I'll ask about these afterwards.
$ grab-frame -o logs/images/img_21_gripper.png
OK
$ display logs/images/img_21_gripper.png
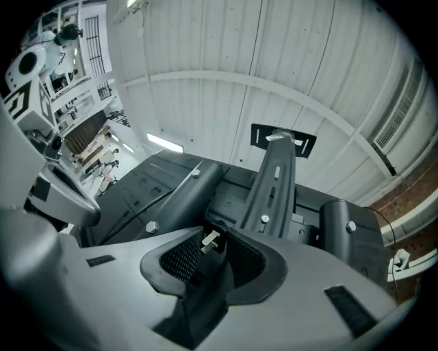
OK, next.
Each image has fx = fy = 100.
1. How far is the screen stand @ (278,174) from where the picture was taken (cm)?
19 centimeters
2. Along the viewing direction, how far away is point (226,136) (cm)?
177 centimeters
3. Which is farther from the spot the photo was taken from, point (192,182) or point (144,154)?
point (144,154)
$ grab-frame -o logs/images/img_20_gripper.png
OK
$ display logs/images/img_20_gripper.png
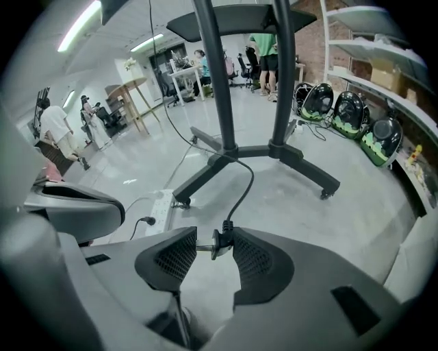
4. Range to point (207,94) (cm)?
233 centimeters
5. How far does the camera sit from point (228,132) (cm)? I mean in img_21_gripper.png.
168 centimeters
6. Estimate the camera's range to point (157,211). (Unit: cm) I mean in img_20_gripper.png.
40 centimeters
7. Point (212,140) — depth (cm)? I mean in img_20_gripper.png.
50 centimeters
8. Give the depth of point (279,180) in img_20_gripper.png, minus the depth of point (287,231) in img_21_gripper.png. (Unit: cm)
30 centimeters
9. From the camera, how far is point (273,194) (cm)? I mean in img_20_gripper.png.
39 centimeters
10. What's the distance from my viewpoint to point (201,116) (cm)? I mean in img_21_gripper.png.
170 centimeters
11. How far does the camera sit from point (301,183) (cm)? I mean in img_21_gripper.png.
163 centimeters
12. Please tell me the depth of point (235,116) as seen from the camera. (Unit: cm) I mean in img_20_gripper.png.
103 centimeters
